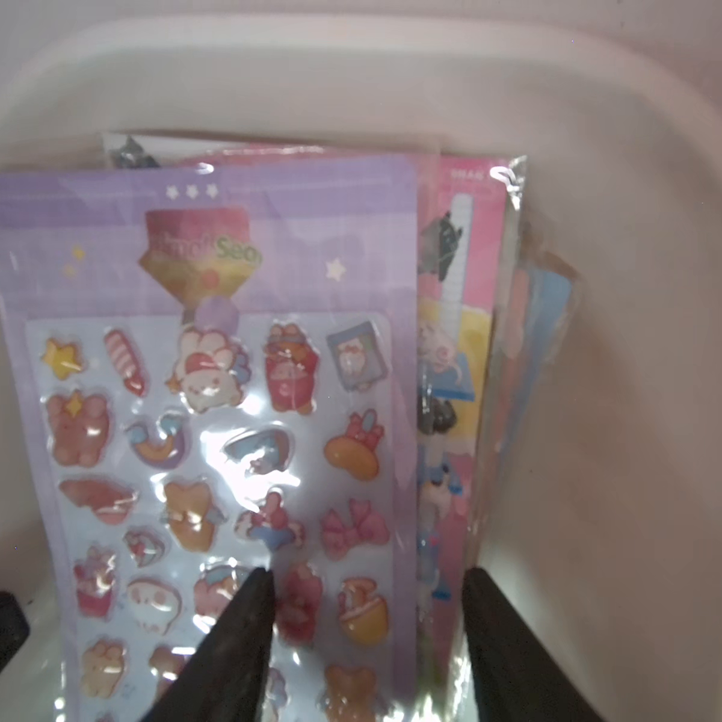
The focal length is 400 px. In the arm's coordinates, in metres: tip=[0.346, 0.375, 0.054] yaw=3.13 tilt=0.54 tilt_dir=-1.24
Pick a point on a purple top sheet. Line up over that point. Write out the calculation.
Purple top sheet: pixel (213, 375)
Spot straight below the gripper: (373, 580)
Offset right in the picture ~ -0.038 m
Offset up in the picture ~ 0.048 m
Picture right, in the arm's axes = (cos(yaw), sin(yaw)) = (cos(3.13), sin(3.13)) = (-1.000, 0.012)
Picture up, in the arm's axes = (-sin(yaw), cos(yaw)) = (-0.012, -1.000)
Move = offset right * picture right + offset up * picture up = -0.038 * (-1.000, 0.012) + 0.048 * (-0.012, -1.000) = (0.037, -0.048) m
Goal = tip + move = (0.346, 0.375) + (0.037, -0.048) = (0.383, 0.327) m
Distance to move = sqrt(0.037**2 + (-0.048)**2) = 0.061 m
Lined up to begin with (within 0.02 m)? 0.061 >= 0.02, so no
